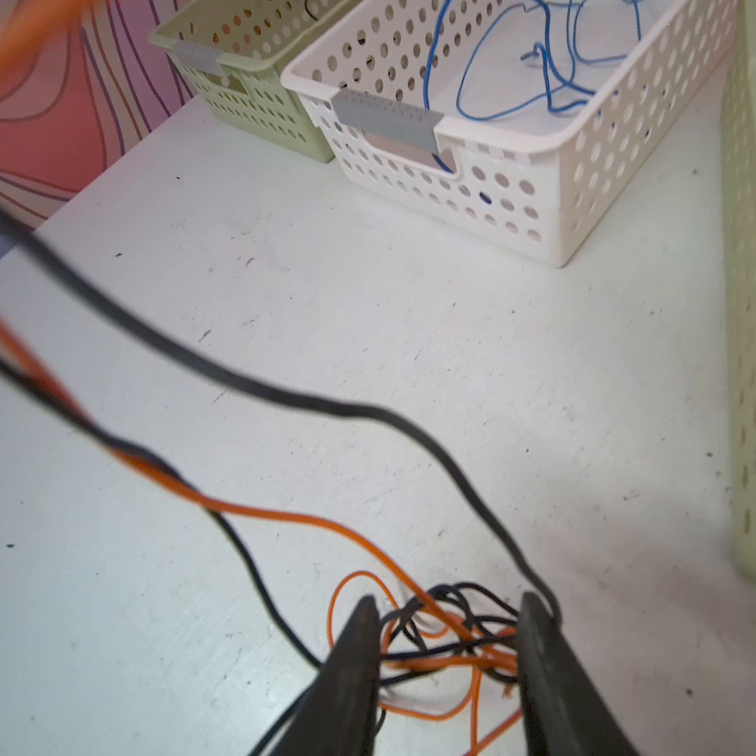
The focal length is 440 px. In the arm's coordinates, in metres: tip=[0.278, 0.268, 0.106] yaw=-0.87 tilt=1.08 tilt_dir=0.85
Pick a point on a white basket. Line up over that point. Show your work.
White basket: at (516, 182)
Going straight down, the gripper lands at: (499, 645)
Offset right in the picture ≈ 0.032 m
Offset up in the picture ≈ 0.177 m
Picture right, in the arm's axes = (cos(yaw), sin(yaw)) = (cos(-0.87), sin(-0.87)) = (0.645, -0.764)
Picture up, in the arm's axes = (-sin(yaw), cos(yaw)) = (0.764, 0.645)
Move = offset right × picture right + offset up × picture up = 0.032 × (0.645, -0.764) + 0.177 × (0.764, 0.645) = (0.156, 0.090) m
Goal = tip + move = (0.278, 0.268) + (0.156, 0.090) = (0.434, 0.358) m
Length of the move = √(0.156² + 0.090²) = 0.180 m
Lined up to begin with (within 0.02 m)? 0.180 ≥ 0.02, so no
